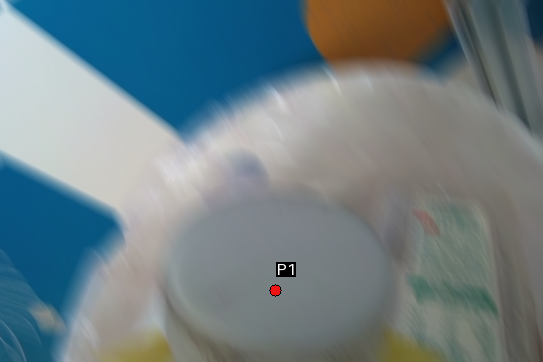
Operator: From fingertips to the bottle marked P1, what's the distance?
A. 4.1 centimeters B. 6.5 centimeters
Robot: A.
